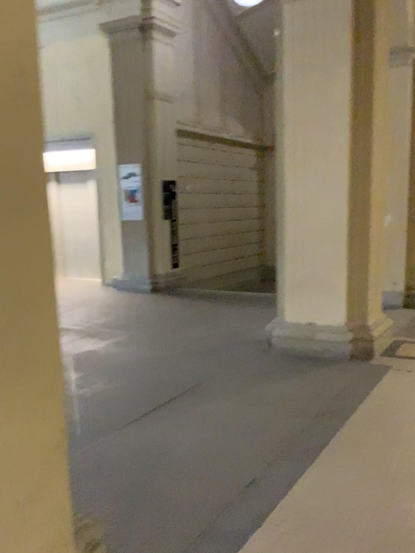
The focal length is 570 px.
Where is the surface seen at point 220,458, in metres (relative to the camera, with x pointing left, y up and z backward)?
(-0.07, -1.01, -3.13)

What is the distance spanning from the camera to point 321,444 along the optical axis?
10.6 feet

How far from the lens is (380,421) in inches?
139

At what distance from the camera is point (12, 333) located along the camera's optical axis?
1608 mm

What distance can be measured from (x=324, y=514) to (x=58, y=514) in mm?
1255

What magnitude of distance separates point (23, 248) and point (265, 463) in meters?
1.96

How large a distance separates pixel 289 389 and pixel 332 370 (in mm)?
618

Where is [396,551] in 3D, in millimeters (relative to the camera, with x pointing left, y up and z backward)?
(-746, -1088, -2200)

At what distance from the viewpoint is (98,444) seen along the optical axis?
3342 millimetres

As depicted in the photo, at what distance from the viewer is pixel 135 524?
8.25ft

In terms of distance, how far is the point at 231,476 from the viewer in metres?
2.90

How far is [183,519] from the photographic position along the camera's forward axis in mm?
2528

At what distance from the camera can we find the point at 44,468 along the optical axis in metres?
1.73

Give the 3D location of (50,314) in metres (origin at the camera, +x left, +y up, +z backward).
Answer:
(0.47, -0.11, -1.71)

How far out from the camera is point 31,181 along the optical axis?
5.36ft
